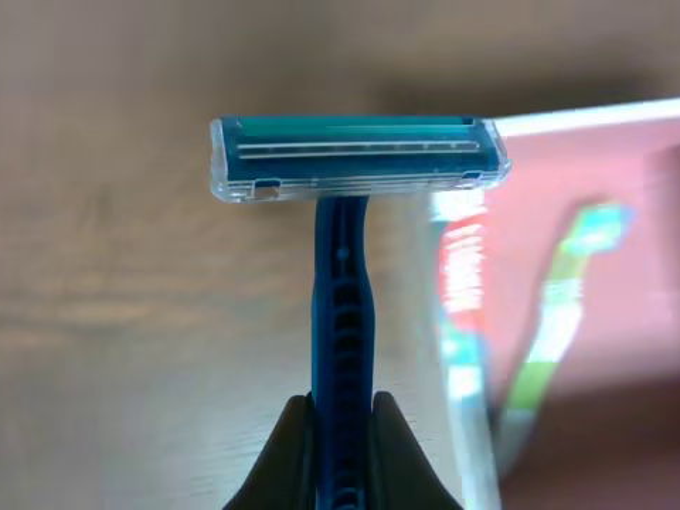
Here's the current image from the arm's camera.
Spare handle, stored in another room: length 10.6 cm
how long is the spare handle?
10.6 cm
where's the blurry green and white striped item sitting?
in the pink-bottomed box
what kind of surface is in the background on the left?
brown wood-look surface
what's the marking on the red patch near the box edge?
blurry white lettering
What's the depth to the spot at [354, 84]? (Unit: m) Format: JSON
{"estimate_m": 0.292}
